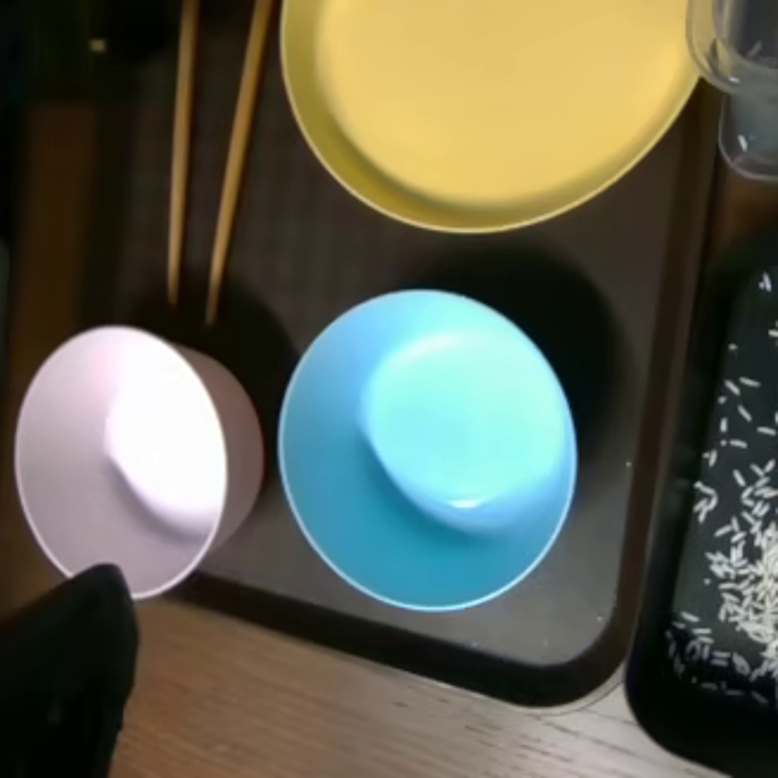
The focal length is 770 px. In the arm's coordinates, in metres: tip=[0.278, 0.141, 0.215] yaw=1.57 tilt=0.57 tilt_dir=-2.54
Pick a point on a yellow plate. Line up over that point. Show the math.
Yellow plate: pixel (489, 67)
Where the gripper would land: (652, 456)
Gap right in the picture ≈ -0.066 m
Gap up in the picture ≈ 0.162 m
Picture right, in the arm's axes = (cos(yaw), sin(yaw)) = (cos(1.57), sin(1.57)) = (0.001, 1.000)
Picture up, in the arm's axes = (-sin(yaw), cos(yaw)) = (-1.000, 0.001)
Move = gap right × picture right + gap up × picture up = -0.066 × (0.001, 1.000) + 0.162 × (-1.000, 0.001) = (-0.162, -0.066) m
Target = tip + move = (0.278, 0.141) + (-0.162, -0.066) = (0.116, 0.075) m
Distance to move = √((-0.162)² + (-0.066)²) = 0.175 m
Lined up before the move (within 0.02 m)? 0.175 ≥ 0.02, so no
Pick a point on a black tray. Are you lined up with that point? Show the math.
Black tray: pixel (589, 278)
Where the gripper would land: (652, 456)
Gap right in the picture ≈ -0.024 m
Gap up in the picture ≈ 0.071 m
Picture right, in the arm's axes = (cos(yaw), sin(yaw)) = (cos(1.57), sin(1.57)) = (0.001, 1.000)
Picture up, in the arm's axes = (-sin(yaw), cos(yaw)) = (-1.000, 0.001)
Move = gap right × picture right + gap up × picture up = -0.024 × (0.001, 1.000) + 0.071 × (-1.000, 0.001) = (-0.071, -0.024) m
Target = tip + move = (0.278, 0.141) + (-0.071, -0.024) = (0.207, 0.117) m
Distance to move = √((-0.071)² + (-0.024)²) = 0.075 m
Lined up (within 0.02 m)? 0.075 ≥ 0.02, so no
